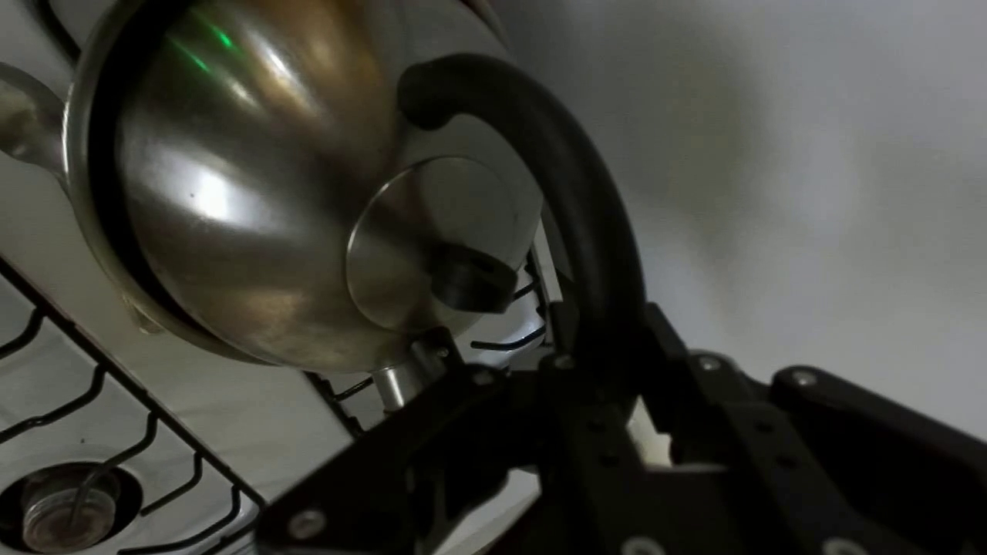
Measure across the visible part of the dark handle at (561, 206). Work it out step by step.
Real size: about 8.6 cm
Opposite edges: (443, 58), (643, 310)
Apparent size = sqrt((643 - 443)^2 + (310 - 58)^2) = 322 px
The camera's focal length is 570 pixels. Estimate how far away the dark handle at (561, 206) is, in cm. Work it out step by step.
Distance = focal length * real size / apparent size = 570 * 8.6 / 322 = 15.2 cm
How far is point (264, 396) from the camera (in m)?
0.483
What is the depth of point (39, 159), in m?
0.317
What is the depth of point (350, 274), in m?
0.186
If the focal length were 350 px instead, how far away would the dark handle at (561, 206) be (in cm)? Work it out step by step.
Distance = focal length * real size / apparent size = 350 * 8.6 / 322 = 9.3 cm
